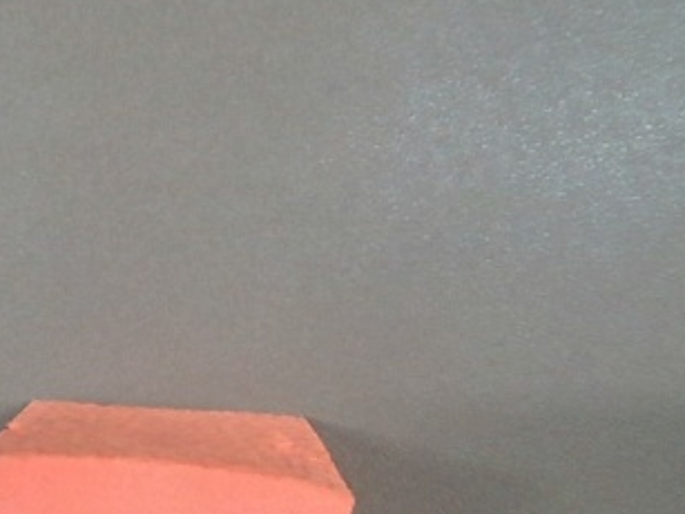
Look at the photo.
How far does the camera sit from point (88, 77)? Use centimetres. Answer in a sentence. The camera sees point (88, 77) at a depth of 19.0 cm.
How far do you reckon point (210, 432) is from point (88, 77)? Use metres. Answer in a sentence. In the real scene, point (210, 432) and point (88, 77) are separated by 0.086 m, point to point.
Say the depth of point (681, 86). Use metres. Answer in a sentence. The distance between the lens and point (681, 86) is 0.206 m.
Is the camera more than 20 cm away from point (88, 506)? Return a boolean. False
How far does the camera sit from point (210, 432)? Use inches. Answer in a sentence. The z-distance from the camera to point (210, 432) is 6.4 in.
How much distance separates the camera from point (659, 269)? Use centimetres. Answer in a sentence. Point (659, 269) lies at roughly 20.4 cm from the camera.
